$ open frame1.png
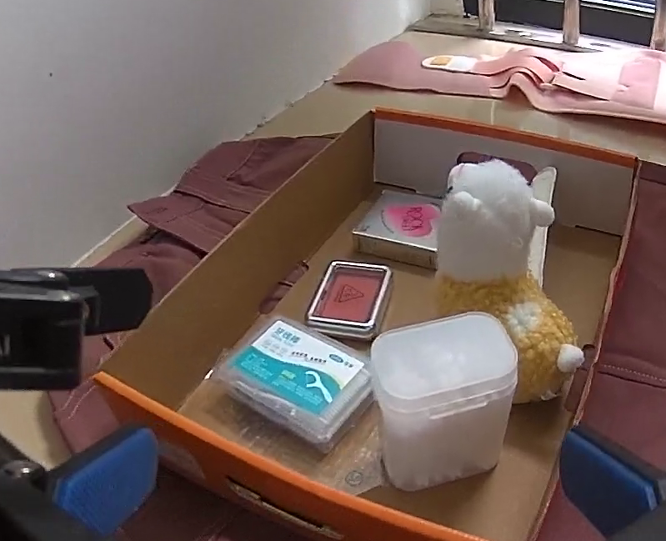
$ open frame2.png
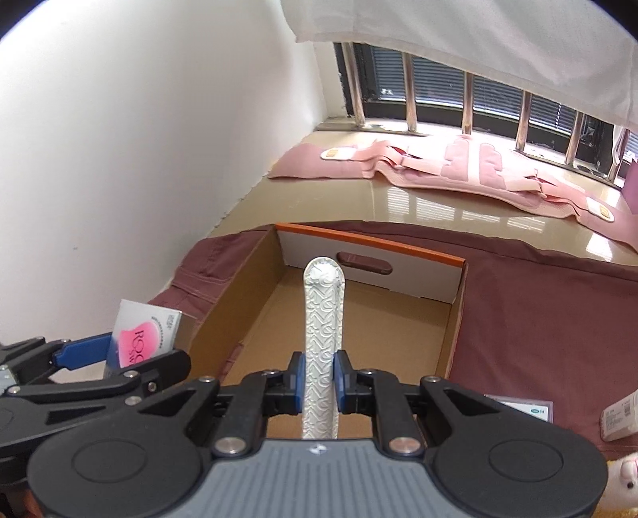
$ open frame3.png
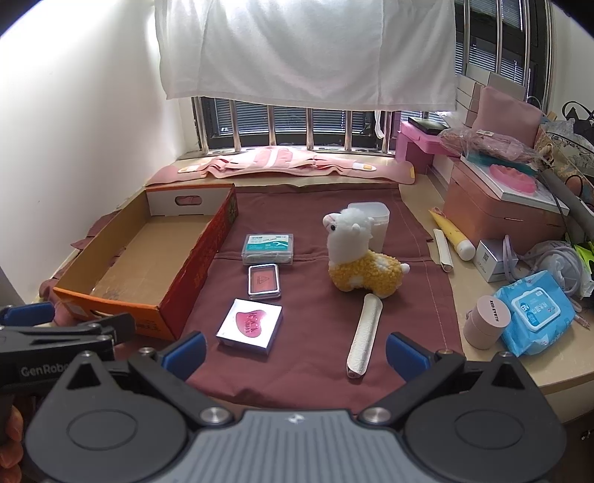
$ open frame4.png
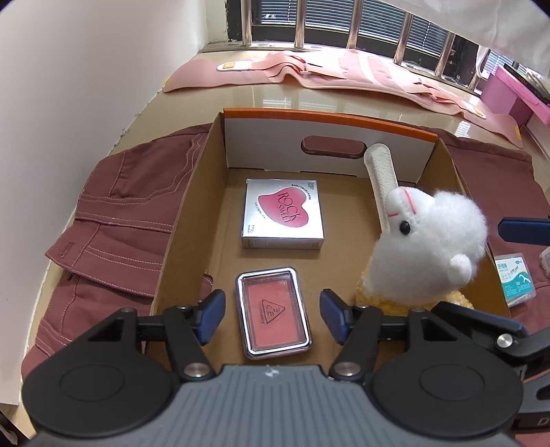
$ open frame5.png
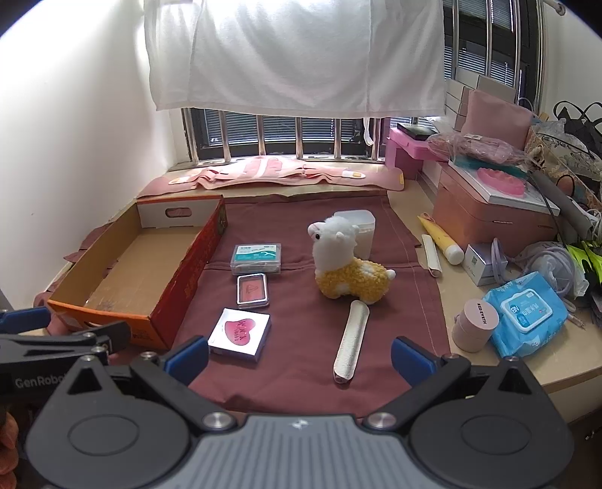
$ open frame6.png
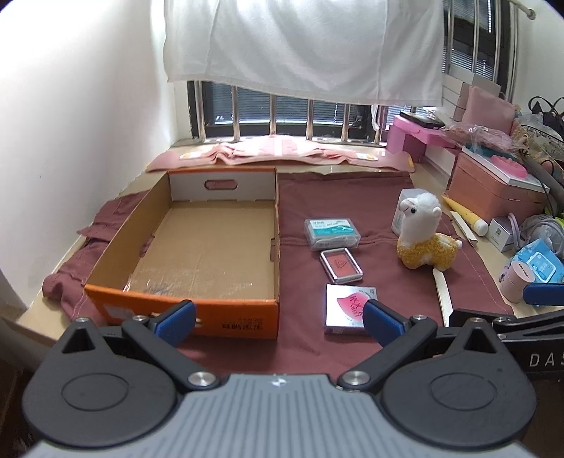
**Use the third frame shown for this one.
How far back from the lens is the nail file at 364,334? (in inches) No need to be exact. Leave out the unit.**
13

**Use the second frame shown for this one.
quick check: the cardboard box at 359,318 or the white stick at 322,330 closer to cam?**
white stick

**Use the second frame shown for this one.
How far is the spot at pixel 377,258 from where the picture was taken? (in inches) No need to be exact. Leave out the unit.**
13

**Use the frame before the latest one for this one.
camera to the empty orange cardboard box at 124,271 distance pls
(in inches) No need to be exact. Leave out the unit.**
19

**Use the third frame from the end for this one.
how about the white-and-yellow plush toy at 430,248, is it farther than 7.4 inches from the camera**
No

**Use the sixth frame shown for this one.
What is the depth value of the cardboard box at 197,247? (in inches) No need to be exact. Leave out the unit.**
16

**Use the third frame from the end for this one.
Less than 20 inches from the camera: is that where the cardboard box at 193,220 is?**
Yes

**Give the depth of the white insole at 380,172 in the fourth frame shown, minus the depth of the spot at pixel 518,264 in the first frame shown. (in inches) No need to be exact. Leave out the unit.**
-5

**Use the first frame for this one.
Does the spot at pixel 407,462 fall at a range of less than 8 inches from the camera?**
No

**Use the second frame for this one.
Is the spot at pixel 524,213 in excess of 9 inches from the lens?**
Yes

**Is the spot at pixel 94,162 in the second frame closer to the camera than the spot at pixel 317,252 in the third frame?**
Yes

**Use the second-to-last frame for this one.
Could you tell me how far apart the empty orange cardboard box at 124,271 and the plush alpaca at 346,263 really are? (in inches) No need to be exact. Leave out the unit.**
17

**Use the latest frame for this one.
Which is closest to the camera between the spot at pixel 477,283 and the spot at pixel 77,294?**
spot at pixel 77,294

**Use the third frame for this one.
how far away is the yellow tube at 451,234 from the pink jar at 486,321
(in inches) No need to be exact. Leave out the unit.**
9

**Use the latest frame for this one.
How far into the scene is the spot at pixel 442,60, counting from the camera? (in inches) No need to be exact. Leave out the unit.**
26

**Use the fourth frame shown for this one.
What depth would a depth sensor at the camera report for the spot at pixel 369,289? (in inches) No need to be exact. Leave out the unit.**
6

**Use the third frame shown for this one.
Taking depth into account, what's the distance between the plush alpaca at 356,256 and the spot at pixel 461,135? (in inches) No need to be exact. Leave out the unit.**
14

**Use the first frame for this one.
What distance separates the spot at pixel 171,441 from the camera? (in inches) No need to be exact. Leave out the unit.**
12

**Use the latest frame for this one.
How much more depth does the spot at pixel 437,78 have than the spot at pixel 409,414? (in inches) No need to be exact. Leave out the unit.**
26

